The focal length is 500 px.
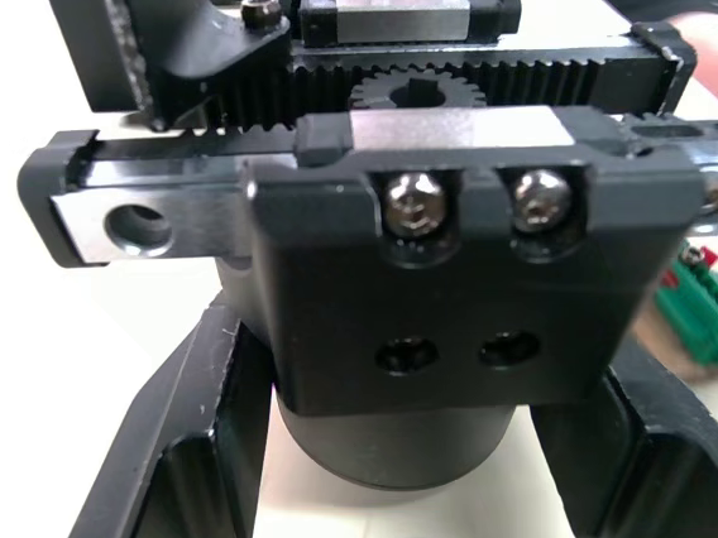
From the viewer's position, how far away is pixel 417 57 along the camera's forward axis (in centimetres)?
6.4

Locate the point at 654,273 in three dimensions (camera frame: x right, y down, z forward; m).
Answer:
(0.031, 0.000, 0.054)

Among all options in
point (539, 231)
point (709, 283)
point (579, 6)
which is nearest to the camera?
point (539, 231)

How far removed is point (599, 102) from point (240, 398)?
0.204 ft

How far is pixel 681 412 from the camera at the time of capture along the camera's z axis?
0.06m

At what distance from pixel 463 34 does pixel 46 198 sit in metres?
0.05

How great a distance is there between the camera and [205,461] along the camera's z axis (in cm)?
5.8

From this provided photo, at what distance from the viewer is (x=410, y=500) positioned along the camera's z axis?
9.4cm

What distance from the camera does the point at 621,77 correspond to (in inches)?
2.59

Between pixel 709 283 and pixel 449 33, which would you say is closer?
pixel 449 33

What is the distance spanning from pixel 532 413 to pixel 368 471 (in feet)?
0.10

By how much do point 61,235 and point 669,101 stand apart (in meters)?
0.08

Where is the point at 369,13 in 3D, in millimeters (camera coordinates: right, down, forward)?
(1, -33, 64)

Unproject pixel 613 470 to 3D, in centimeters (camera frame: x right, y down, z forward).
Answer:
(3.1, 2.5, 6.2)

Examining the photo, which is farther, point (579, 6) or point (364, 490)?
point (579, 6)

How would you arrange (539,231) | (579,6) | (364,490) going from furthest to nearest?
(579,6), (364,490), (539,231)

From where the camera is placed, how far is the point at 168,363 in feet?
0.21

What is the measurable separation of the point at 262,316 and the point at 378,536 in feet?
0.17

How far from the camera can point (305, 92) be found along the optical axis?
64mm

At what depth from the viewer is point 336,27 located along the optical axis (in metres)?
0.07

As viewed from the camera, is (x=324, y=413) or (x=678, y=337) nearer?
(x=324, y=413)

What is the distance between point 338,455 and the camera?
0.300ft
